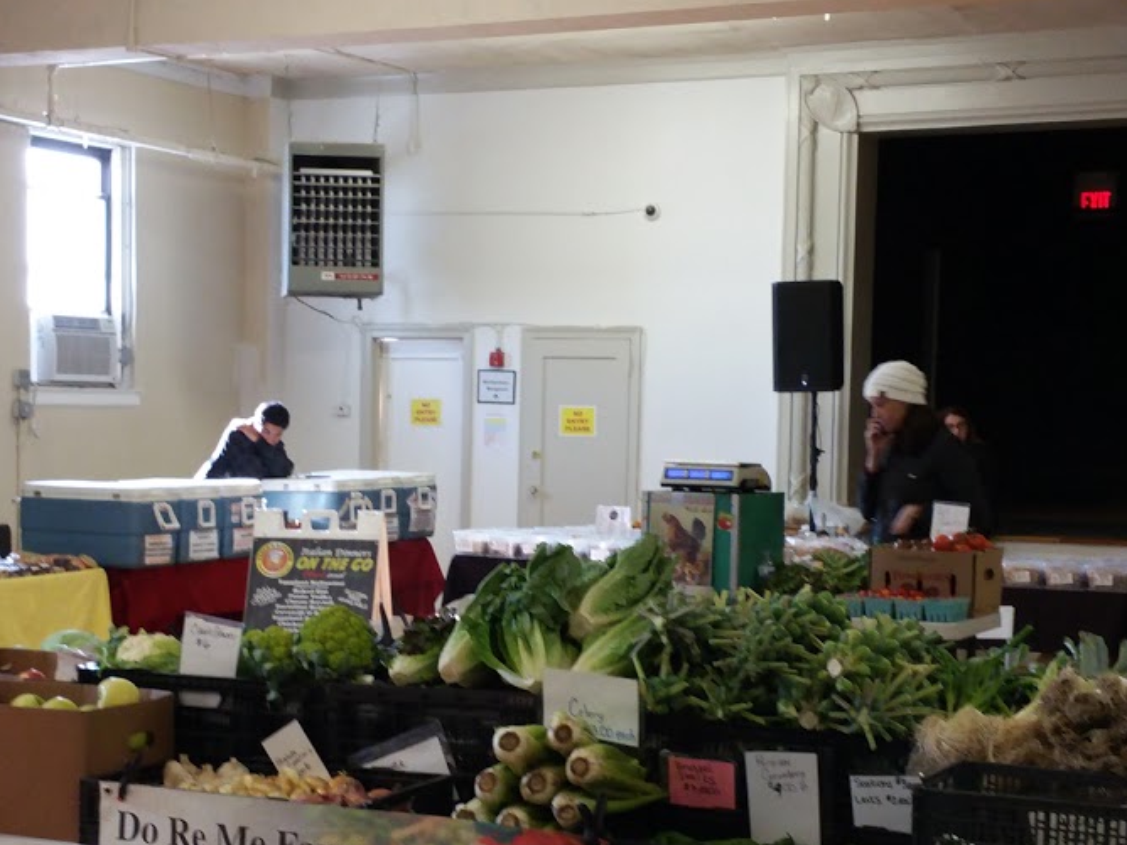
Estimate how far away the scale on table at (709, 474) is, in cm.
580.1
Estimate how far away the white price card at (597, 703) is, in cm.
310.7
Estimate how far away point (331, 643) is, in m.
3.61
